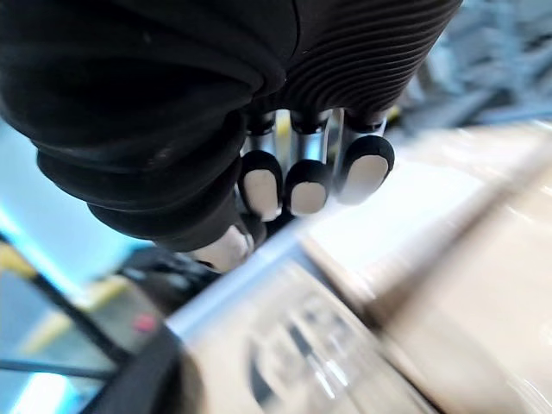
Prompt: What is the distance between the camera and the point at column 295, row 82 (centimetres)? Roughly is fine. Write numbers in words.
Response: Seven centimetres

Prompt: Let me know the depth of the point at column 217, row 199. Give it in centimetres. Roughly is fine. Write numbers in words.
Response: Seven centimetres

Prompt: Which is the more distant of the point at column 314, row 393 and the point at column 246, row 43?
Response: The point at column 314, row 393

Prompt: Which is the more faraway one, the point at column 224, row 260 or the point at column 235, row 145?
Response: The point at column 224, row 260

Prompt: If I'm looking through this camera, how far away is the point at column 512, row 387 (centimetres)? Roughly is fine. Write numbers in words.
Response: Nine centimetres

